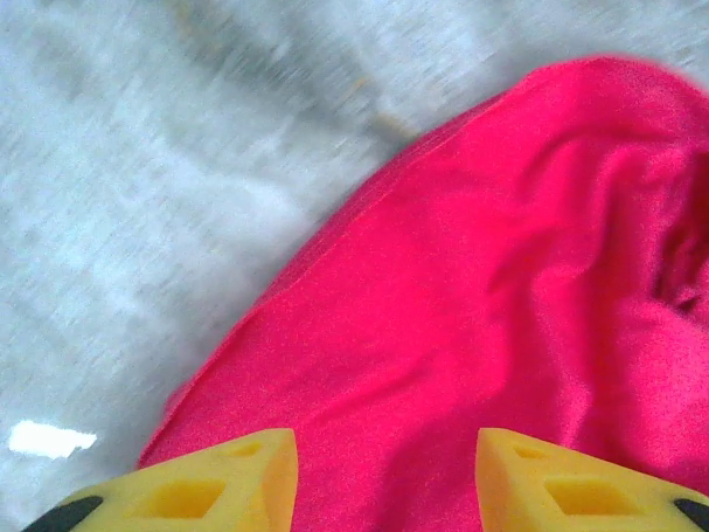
approach-axis distance from the fingertips to the bright red soft cloth t-shirt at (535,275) = 10.3 centimetres
L/R offset from the jaws to the bright red soft cloth t-shirt = 6.2 centimetres right
